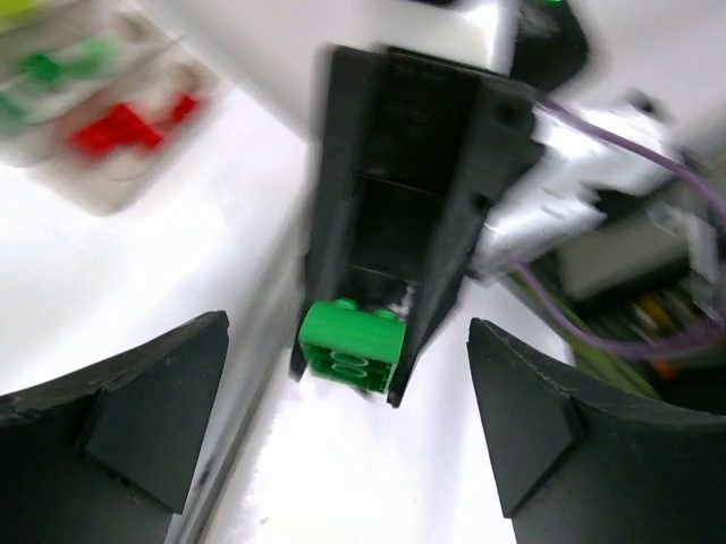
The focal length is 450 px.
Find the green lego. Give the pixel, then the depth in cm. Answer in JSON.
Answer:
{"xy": [353, 346], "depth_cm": 15.1}

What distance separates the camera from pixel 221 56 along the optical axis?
641 mm

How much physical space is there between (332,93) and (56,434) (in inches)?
5.55

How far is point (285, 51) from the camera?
0.683 meters

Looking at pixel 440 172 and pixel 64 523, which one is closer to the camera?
pixel 64 523

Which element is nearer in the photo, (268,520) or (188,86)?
(268,520)

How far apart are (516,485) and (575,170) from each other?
1.021 feet

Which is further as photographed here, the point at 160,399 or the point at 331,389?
the point at 331,389

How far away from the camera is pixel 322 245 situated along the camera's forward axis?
0.569ft

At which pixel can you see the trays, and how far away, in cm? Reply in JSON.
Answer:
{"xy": [102, 170], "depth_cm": 44.2}

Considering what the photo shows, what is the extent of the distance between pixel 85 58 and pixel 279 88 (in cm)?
28.0

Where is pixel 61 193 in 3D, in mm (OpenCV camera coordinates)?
(-278, -77, 407)

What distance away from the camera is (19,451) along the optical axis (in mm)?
61

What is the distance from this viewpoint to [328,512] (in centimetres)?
43.8

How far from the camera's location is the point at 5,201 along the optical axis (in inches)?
14.68

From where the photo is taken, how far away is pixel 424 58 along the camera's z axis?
0.169 metres

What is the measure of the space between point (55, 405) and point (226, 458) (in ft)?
1.225

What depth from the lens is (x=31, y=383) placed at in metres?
0.331

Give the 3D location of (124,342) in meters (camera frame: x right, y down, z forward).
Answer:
(-0.208, 0.058, 0.386)
